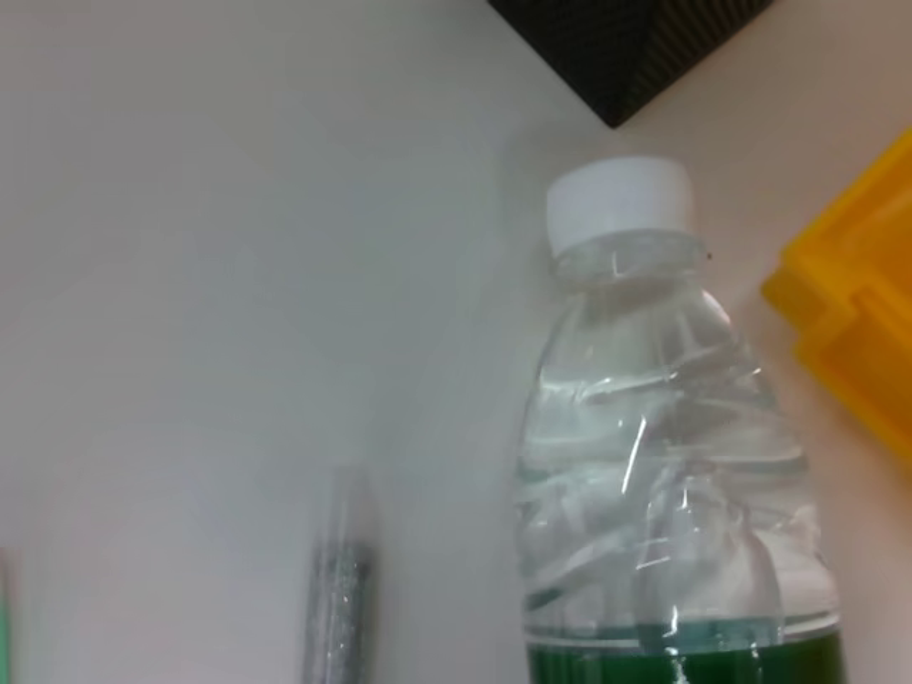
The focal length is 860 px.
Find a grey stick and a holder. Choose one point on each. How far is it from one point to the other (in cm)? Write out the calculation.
Grey stick: pixel (338, 590), depth: about 19.5 cm
Holder: pixel (627, 43), depth: about 19.4 cm
Gap across the image: about 13.8 cm
Depth gap = 19.5 - 19.4 = 0.1 cm
Total distance = sqrt(gap across the image^2 + depth gap^2) = sqrt(13.8^2 + 0.1^2) = 13.8 cm
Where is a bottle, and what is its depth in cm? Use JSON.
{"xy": [656, 472], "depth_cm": 16.7}
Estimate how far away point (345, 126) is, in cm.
22.5
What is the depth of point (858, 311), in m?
0.16
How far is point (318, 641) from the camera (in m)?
0.19
